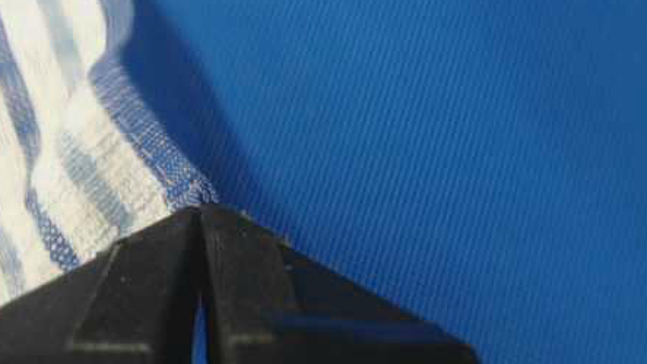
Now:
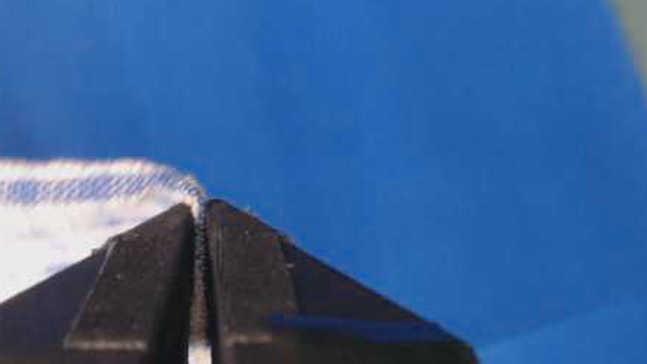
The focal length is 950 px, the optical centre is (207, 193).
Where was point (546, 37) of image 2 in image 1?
out of view
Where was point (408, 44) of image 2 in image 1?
out of view
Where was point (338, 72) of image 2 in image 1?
out of view
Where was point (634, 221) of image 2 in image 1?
out of view
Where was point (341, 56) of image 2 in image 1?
out of view
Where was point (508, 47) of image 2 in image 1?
out of view
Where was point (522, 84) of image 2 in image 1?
out of view
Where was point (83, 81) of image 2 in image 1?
out of view
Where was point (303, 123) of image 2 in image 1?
out of view
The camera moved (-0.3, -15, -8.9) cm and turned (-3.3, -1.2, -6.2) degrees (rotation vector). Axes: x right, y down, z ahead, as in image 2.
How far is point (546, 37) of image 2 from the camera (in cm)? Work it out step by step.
Same point in image 1: out of view, so can't triangulate
Estimated depth ≈ 34.5 cm
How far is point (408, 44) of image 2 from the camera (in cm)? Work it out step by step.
Same point in image 1: out of view, so can't triangulate
Estimated depth ≈ 34.2 cm
